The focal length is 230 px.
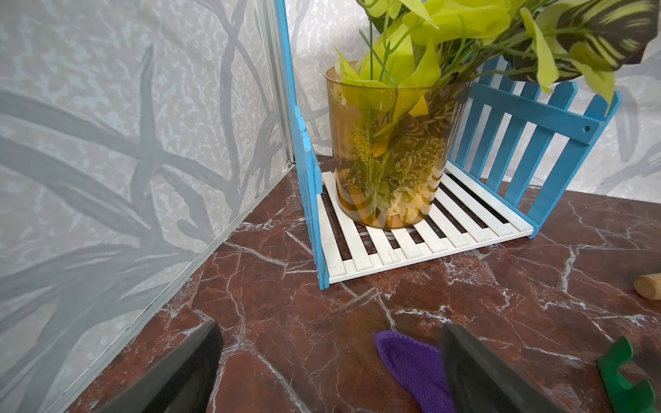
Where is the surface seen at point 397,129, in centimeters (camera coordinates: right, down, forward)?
(6.7, -7.0, 22.7)

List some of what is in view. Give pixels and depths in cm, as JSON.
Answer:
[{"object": "cloth", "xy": [411, 364], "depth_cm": 19.7}]

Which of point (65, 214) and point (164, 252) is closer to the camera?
point (65, 214)

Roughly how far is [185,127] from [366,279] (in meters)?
0.312

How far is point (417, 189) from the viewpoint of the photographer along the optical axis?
27.9 centimetres

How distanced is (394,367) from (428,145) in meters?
0.201

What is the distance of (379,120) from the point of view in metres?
0.224

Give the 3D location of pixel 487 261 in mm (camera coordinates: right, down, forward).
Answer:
(195, 64, 286)

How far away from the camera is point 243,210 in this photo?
46.4 centimetres

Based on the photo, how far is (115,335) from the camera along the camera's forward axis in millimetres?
284

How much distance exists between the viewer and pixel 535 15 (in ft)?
0.521

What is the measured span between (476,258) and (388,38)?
0.253 metres

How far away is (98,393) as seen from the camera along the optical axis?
0.201 m

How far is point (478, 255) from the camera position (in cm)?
29.2

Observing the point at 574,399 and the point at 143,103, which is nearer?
the point at 574,399

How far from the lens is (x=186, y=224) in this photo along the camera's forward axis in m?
0.350

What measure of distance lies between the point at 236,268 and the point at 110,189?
0.161 m

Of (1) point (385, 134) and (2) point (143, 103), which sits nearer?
(1) point (385, 134)
